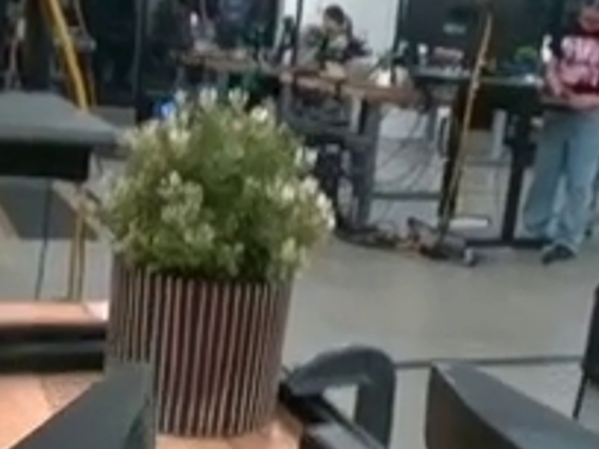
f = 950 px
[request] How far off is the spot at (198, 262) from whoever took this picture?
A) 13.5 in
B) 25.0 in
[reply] B
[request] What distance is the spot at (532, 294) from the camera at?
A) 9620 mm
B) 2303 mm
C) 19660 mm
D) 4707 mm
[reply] D
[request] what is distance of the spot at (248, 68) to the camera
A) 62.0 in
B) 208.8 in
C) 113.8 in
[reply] B
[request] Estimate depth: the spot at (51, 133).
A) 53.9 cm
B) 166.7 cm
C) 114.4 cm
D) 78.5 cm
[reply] C
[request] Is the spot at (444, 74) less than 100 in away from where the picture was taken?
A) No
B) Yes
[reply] A
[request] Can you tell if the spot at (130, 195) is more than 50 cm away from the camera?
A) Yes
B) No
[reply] A
